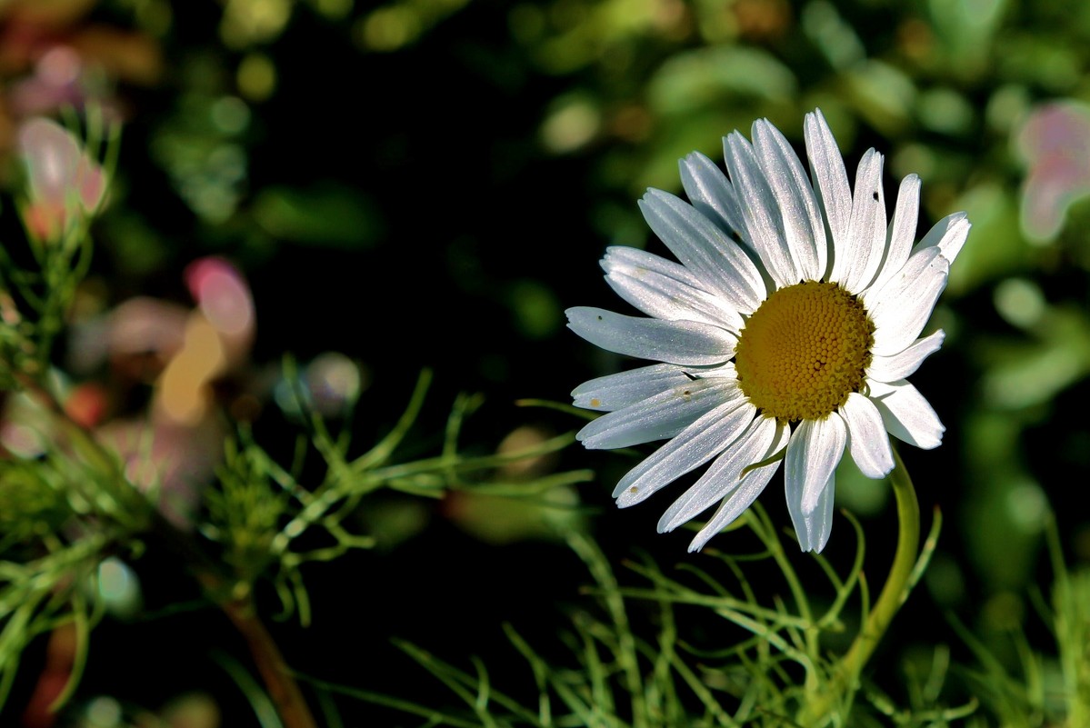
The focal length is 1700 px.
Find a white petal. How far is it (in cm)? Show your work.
Location: (652, 337)
Opposite edges: (569, 322), (733, 350)
Apparent span = √((733 − 569)² + (350 − 322)²) = 166 px
Physical span ≈ 1.5 cm
Distance = focal length × physical span ÷ apparent span = 1700 × 1.5 ÷ 166 = 15.4 cm
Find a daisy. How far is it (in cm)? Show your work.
Location: (770, 329)
Opposite edges: (662, 529), (871, 149)
Apparent span = √((871 − 662)² + (529 − 149)²) = 434 px
Physical span ≈ 3.8 cm
Distance = focal length × physical span ÷ apparent span = 1700 × 3.8 ÷ 434 = 14.9 cm
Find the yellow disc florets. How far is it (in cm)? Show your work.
Location: (805, 351)
Opposite edges: (756, 406), (853, 295)
Apparent span = √((853 − 756)² + (406 − 295)²) = 147 px
Physical span ≈ 1.3 cm
Distance = focal length × physical span ÷ apparent span = 1700 × 1.3 ÷ 147 = 15.0 cm
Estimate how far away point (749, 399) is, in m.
0.153
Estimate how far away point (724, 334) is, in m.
0.158
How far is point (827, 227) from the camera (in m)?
0.154
